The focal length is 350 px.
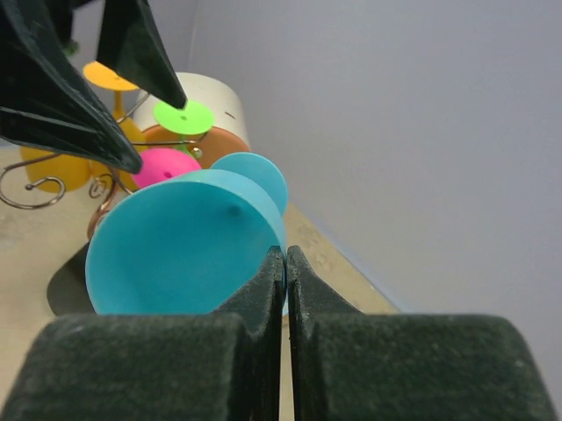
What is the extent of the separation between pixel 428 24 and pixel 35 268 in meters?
0.76

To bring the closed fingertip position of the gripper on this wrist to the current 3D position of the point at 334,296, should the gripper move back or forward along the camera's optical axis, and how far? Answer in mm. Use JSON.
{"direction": "back", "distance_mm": 59}

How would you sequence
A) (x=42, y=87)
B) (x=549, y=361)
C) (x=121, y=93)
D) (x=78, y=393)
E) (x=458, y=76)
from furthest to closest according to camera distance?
(x=549, y=361)
(x=458, y=76)
(x=121, y=93)
(x=42, y=87)
(x=78, y=393)

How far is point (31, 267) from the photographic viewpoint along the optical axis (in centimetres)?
58.2

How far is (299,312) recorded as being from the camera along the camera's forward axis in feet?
0.26

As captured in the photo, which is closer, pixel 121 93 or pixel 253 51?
pixel 121 93

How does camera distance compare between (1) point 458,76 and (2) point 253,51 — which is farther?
(2) point 253,51

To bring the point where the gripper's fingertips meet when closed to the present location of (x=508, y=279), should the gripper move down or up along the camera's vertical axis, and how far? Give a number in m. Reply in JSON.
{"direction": "down", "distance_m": 0.097}

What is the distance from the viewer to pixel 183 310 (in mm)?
166

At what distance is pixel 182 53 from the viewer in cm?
92.2

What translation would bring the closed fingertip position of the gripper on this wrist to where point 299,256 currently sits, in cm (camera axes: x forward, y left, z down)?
(-2.0, -0.6, 0.0)

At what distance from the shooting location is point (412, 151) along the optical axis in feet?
2.07

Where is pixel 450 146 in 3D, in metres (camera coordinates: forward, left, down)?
(0.583, -0.279, -0.118)

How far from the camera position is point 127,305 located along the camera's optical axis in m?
0.15

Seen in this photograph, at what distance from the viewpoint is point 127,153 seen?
8.58 inches

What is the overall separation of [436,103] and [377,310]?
438 mm

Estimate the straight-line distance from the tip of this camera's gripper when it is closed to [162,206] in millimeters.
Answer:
57

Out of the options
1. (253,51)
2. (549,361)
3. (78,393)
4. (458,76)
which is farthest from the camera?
(253,51)

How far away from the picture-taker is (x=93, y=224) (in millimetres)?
495

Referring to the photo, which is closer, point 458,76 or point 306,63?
point 458,76

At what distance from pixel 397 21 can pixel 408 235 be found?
1.290ft

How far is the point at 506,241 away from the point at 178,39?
2.874ft

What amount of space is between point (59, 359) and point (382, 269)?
0.79 metres

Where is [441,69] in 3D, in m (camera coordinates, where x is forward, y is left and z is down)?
(0.549, -0.248, -0.234)

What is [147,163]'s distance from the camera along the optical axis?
0.36 metres

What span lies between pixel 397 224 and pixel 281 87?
15.62 inches

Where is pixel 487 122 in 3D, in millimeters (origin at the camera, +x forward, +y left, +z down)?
(533, -314, -145)
